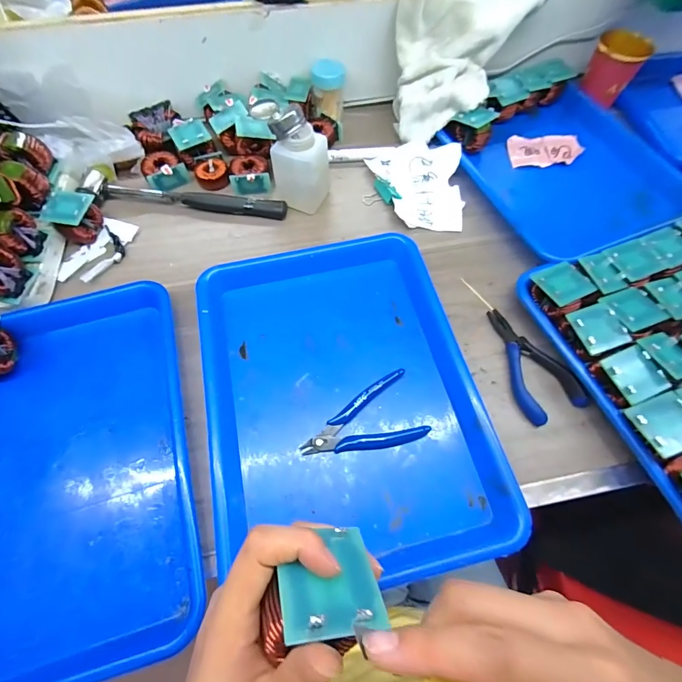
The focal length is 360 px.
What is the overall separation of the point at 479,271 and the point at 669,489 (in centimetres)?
27.1

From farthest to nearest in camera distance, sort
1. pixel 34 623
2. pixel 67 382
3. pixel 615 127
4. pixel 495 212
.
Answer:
pixel 615 127 > pixel 495 212 > pixel 67 382 > pixel 34 623

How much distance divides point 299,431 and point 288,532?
0.191 meters

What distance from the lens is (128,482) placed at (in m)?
0.329

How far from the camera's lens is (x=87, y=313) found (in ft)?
1.246

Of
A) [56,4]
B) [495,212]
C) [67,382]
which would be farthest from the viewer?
[56,4]

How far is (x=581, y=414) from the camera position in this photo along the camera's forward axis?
35.6 centimetres

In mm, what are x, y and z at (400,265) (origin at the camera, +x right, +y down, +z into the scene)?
(68, -87, 412)

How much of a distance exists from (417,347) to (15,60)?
0.612 metres

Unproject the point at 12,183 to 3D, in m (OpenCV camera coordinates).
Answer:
(-0.354, -0.170, 0.385)

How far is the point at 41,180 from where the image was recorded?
41.7 cm

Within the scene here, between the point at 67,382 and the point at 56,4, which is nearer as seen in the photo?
the point at 67,382

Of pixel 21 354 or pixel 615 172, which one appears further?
pixel 615 172

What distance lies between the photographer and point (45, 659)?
0.896 feet

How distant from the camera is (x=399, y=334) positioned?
0.390 m

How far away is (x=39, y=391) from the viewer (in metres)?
0.365

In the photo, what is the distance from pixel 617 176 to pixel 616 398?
1.145 feet

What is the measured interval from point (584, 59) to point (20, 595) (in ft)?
3.086

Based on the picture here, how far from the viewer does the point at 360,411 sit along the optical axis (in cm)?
34.9

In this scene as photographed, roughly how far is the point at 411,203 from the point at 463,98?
161mm

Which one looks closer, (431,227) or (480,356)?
(480,356)

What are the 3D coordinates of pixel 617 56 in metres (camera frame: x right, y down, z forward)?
(0.396, -0.408, 0.513)

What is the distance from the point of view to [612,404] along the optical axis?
333 millimetres
